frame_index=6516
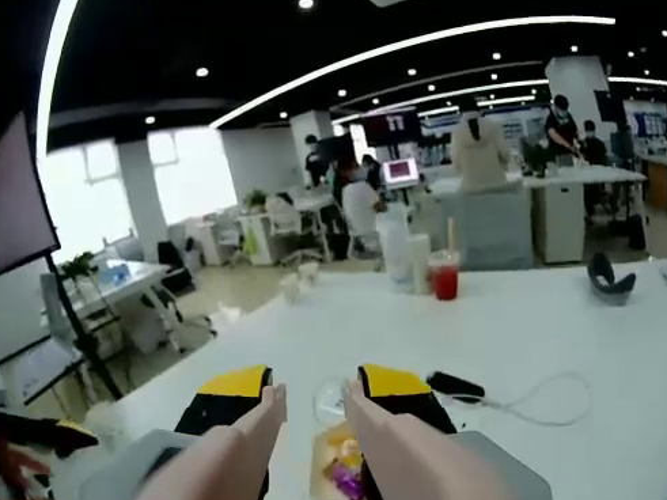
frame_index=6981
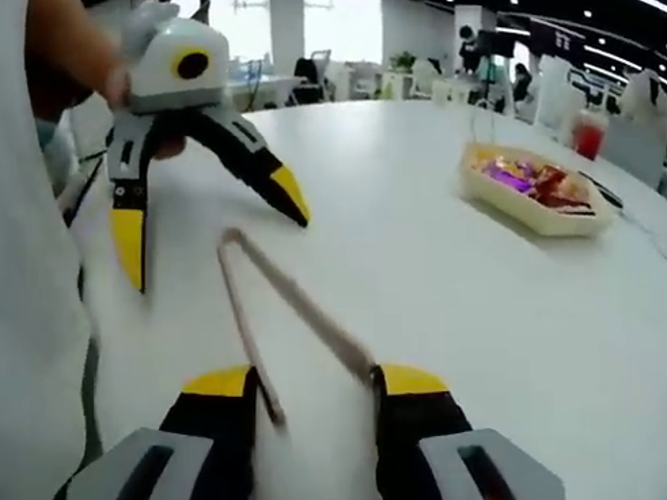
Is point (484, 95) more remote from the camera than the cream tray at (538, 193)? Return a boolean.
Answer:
True
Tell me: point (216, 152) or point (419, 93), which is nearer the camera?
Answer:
Point (216, 152).
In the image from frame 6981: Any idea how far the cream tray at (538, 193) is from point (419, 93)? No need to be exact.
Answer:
352 cm.
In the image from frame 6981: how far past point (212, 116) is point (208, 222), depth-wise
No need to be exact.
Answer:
3 cm.
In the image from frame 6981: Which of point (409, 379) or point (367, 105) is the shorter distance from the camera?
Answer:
Point (409, 379).
